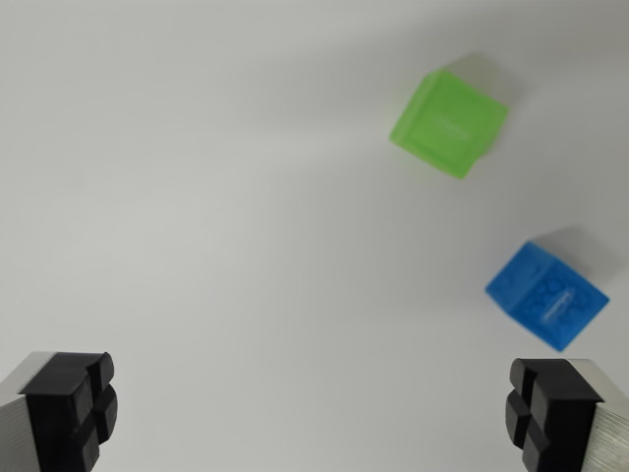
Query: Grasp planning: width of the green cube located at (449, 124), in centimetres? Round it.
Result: 7 cm
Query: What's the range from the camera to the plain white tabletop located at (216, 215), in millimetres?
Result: 409 mm
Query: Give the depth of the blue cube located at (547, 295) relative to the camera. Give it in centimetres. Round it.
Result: 37 cm
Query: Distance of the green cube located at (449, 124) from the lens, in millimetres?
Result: 341 mm
